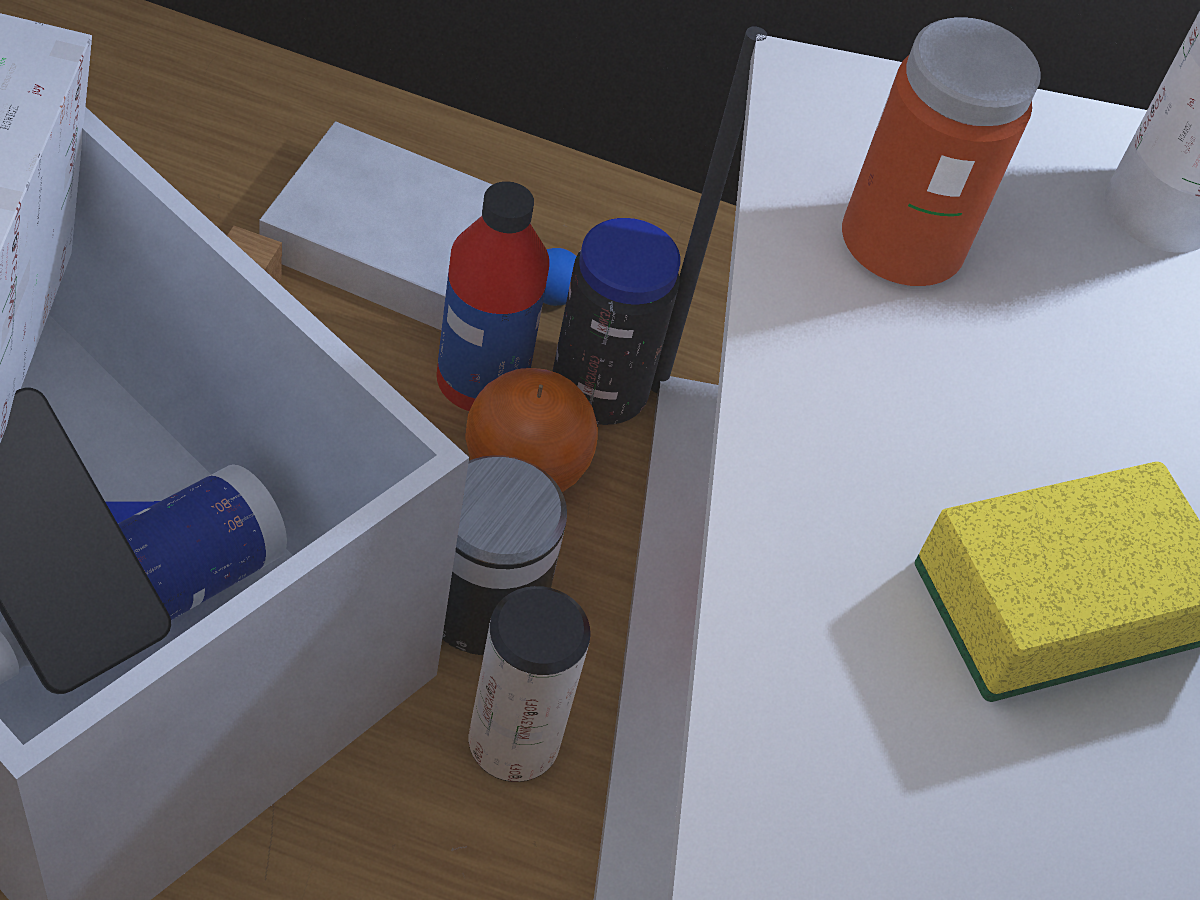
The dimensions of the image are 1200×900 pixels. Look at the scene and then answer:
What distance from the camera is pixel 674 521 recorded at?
1.124m

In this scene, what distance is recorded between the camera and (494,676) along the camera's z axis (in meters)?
0.934

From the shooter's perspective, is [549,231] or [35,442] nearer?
[35,442]

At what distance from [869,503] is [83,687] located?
19.02 inches

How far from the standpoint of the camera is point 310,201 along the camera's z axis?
1.208 m

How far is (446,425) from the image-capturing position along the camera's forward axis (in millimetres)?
1159

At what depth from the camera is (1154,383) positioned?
2.786 feet

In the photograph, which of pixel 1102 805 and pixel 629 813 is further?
pixel 629 813

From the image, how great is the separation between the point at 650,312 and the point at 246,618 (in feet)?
1.229

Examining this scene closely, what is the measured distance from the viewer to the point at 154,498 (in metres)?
1.089

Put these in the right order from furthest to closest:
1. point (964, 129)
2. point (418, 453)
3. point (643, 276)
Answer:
point (643, 276) → point (418, 453) → point (964, 129)

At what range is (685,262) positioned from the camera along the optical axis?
110.0 centimetres

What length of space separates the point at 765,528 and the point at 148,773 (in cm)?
31.6

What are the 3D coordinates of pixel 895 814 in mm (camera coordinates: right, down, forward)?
(115, 142, 693)

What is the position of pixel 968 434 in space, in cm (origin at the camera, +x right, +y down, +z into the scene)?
(16.9, -0.7, 81.3)

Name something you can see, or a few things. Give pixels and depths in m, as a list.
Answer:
- bottle (492, 296): 1.075 m

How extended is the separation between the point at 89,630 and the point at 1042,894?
500 millimetres

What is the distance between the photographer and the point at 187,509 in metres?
0.977
